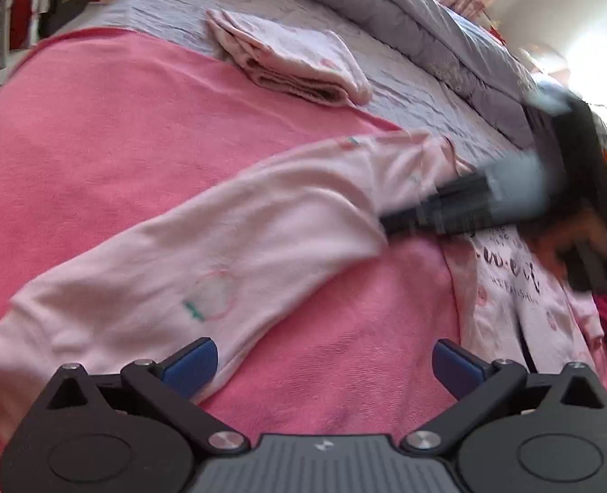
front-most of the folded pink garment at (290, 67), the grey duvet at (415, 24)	the folded pink garment
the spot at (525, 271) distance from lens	40 cm
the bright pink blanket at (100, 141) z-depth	19 cm
